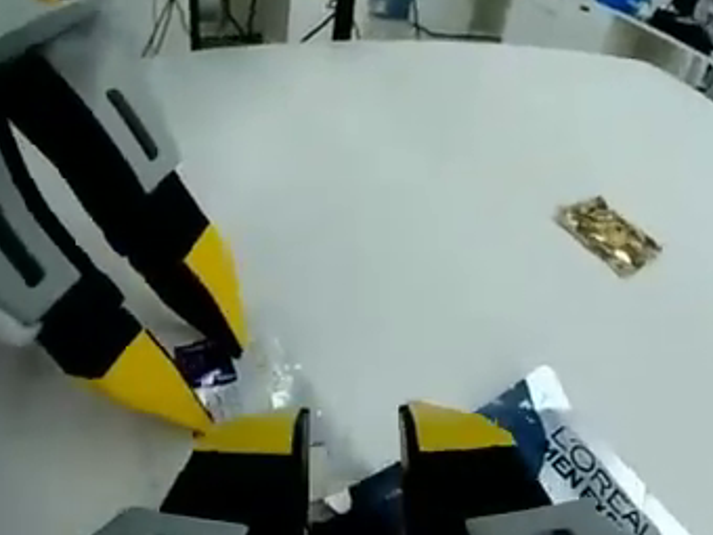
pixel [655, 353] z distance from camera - 0.189m.
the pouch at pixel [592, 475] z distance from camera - 0.138m.
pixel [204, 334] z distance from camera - 0.164m.
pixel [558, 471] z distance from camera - 0.139m.
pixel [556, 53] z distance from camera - 0.622m.
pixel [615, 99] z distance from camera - 0.492m.
